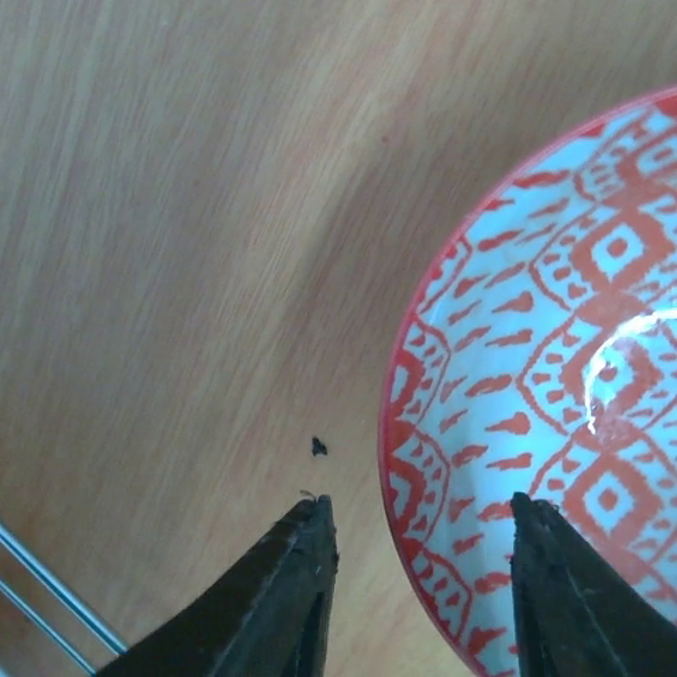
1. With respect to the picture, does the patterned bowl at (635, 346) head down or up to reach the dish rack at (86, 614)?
down
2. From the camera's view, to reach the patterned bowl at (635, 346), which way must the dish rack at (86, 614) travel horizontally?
right
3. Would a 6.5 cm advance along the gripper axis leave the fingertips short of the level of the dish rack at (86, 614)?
no
